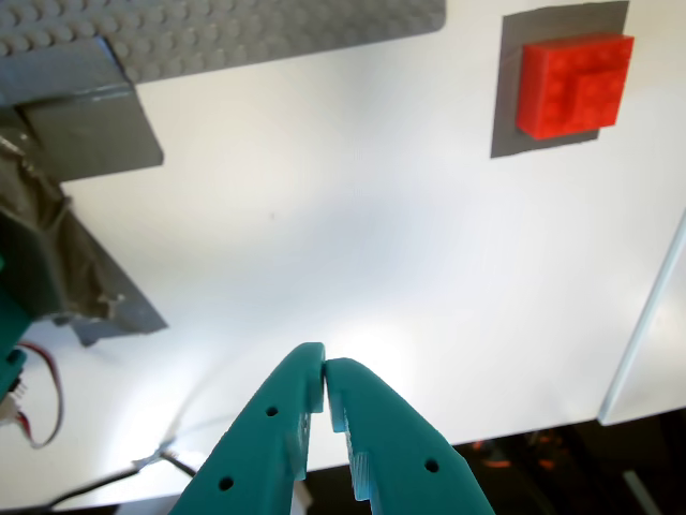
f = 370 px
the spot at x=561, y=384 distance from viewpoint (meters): 0.26
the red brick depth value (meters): 0.12
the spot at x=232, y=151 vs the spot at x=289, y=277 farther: spot at x=289, y=277
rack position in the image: not found
